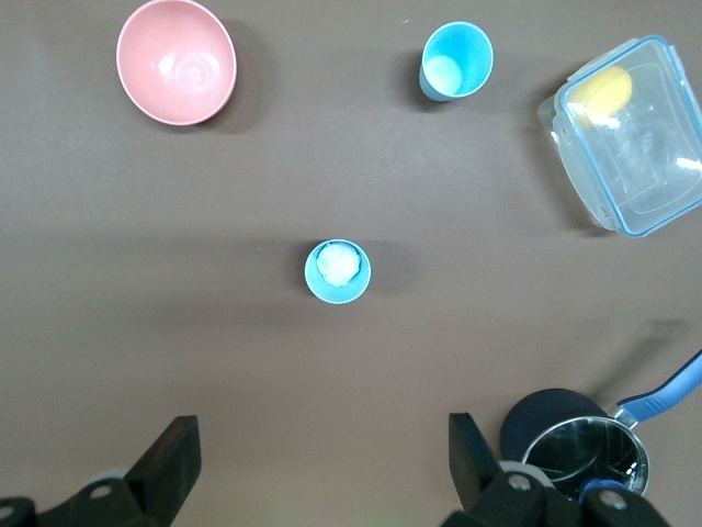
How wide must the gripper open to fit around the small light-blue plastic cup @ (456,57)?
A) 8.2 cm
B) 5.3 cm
A
